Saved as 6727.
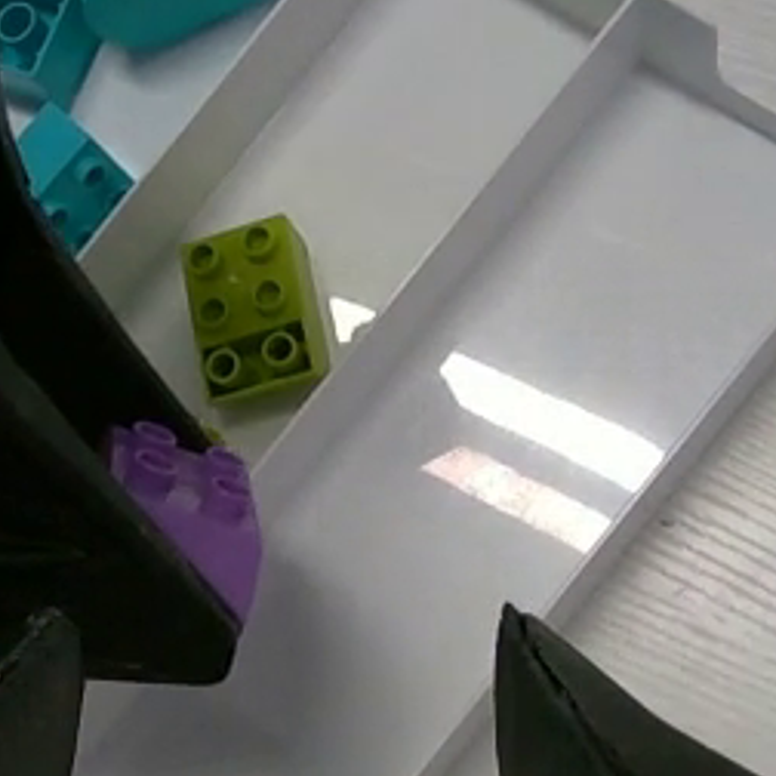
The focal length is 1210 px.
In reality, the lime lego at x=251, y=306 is 3.5 cm wide.
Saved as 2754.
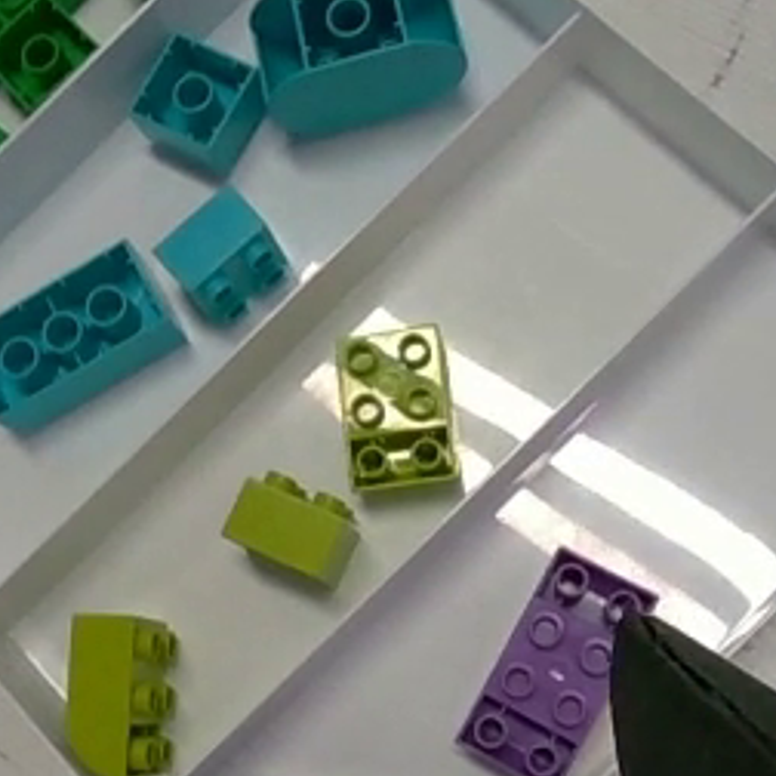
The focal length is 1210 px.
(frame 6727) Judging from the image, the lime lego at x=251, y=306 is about 5.1 cm long.
